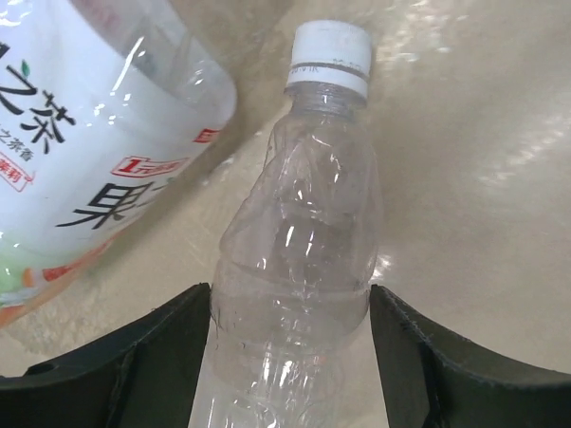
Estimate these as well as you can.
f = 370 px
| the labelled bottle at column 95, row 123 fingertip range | 88mm |
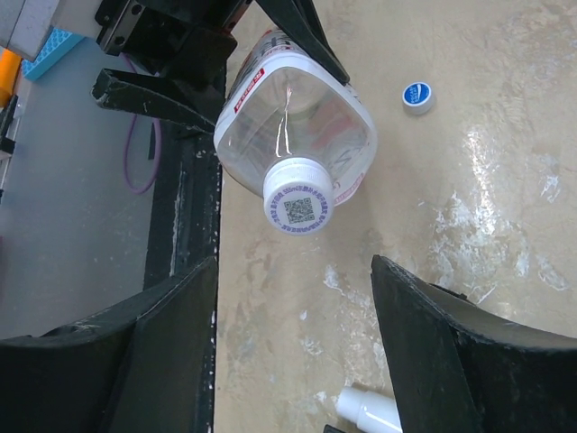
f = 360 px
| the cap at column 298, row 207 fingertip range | 24mm |
